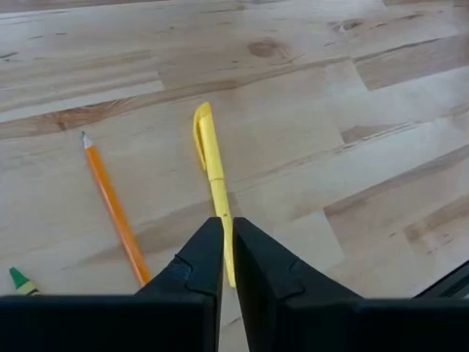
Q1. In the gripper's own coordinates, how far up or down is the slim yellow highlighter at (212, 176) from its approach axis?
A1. 2.4 cm down

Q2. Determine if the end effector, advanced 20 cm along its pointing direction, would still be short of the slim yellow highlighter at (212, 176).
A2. no

